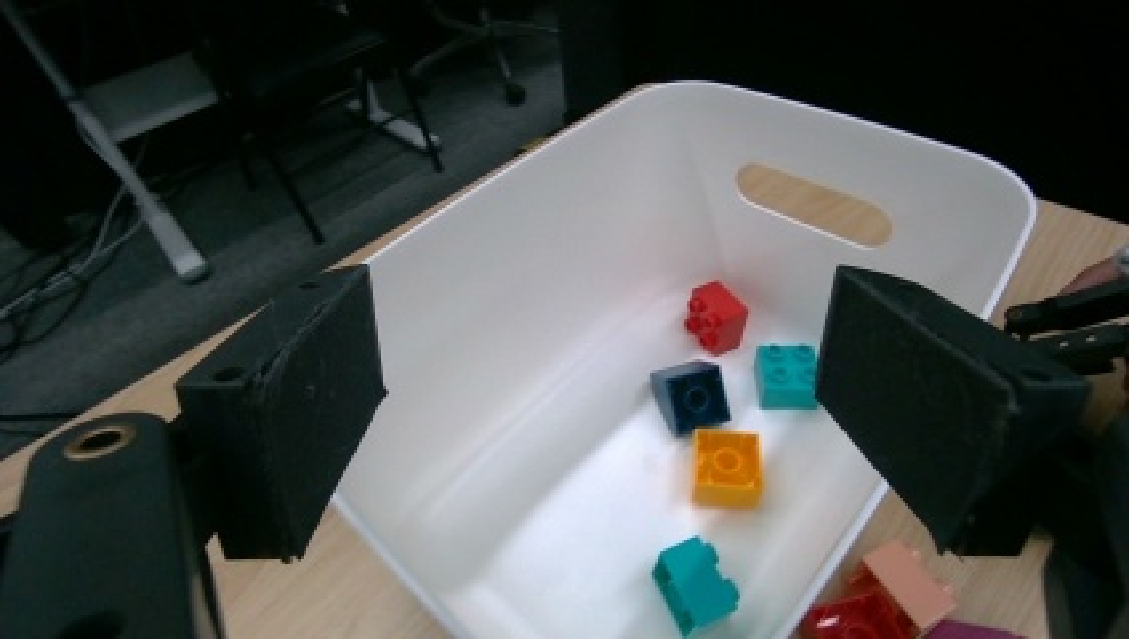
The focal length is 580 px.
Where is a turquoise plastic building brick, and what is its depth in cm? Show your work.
Location: (698, 592)
Endpoints: (667, 598), (717, 573)
Size in pixels = sqrt((717 - 667)^2 + (598 - 573)^2) = 56 px
Physical size ≈ 2.4 cm
Depth = focal length * physical size / size in pixels = 580 * 2.4 / 56 = 24.9 cm
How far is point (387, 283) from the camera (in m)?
0.23
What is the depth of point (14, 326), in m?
1.50
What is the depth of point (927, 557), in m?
0.27
